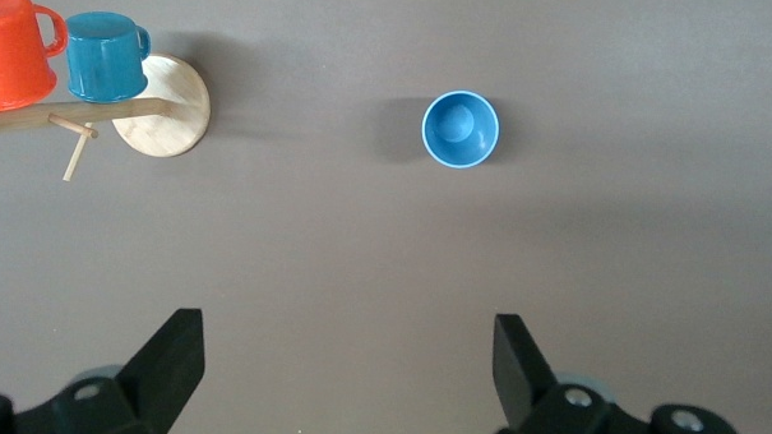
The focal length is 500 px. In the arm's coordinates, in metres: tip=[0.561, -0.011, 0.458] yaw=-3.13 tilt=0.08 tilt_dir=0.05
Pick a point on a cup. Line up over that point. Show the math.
Cup: pixel (12, 75)
Going straight down, the gripper lands at: (402, 170)
Offset right in the image: about -0.267 m
Offset up in the image: about 0.105 m
Image right, in the arm's axes = (cos(yaw), sin(yaw)) = (cos(-3.13), sin(-3.13)) = (-1.000, -0.012)
Image up, in the arm's axes = (-sin(yaw), cos(yaw)) = (0.012, -1.000)
Move = offset right * image right + offset up * image up = -0.267 * (-1.000, -0.012) + 0.105 * (0.012, -1.000) = (0.268, -0.102) m
Goal = tip + move = (0.561, -0.011) + (0.268, -0.102) = (0.829, -0.113) m
Distance to move = sqrt(0.268^2 + (-0.102)^2) = 0.287 m
Already lined up (within 0.02 m)? 0.287 >= 0.02, so no
